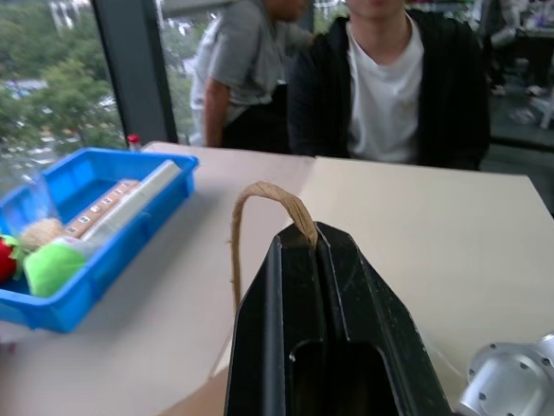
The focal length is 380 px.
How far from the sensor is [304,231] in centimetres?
8.3

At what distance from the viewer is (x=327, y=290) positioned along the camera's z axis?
0.221 ft

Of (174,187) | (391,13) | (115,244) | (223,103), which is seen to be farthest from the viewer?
(223,103)

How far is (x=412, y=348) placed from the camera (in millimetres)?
61

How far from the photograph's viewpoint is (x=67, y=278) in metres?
0.417

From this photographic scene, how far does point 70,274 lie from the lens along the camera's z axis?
0.419 m

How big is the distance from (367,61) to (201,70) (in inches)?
31.02

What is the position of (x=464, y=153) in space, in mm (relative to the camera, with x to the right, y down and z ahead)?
(479, -141, 954)

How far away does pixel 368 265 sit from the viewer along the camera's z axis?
7.5 centimetres

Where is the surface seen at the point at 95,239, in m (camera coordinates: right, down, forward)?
(-0.218, 0.037, 0.445)

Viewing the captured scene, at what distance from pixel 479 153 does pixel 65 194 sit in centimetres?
94.9

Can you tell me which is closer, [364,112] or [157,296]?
[157,296]

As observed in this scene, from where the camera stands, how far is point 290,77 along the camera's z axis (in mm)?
967

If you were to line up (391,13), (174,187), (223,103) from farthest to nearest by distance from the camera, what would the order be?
(223,103) → (391,13) → (174,187)

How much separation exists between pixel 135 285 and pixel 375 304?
0.461 meters

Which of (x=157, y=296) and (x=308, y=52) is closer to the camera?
(x=157, y=296)

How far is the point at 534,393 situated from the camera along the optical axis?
0.246 m

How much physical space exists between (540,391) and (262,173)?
56.4 cm

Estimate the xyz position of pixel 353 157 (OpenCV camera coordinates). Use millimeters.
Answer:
(203, -133, 994)

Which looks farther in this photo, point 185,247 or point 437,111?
point 437,111

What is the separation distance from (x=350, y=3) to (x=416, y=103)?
0.932 ft

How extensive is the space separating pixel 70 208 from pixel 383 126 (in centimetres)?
72.2

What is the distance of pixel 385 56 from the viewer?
2.865 ft
